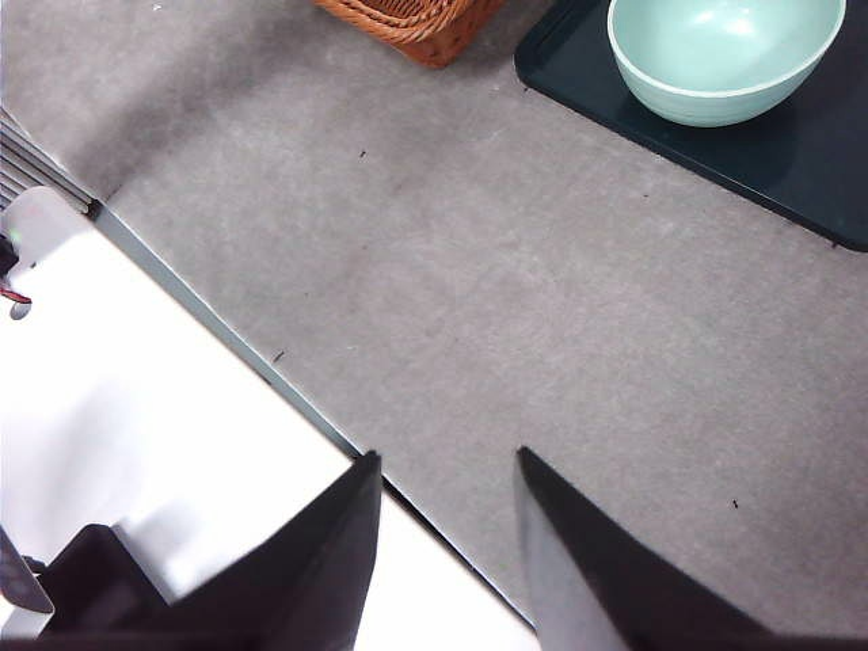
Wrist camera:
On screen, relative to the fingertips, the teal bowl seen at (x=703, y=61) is higher.
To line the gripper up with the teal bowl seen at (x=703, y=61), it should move 162 millimeters right and 86 millimeters up.
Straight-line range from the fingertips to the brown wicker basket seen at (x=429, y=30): 336 millimeters.
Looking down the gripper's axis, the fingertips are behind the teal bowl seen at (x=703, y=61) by 317 millimeters.
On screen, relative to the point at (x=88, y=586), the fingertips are higher.
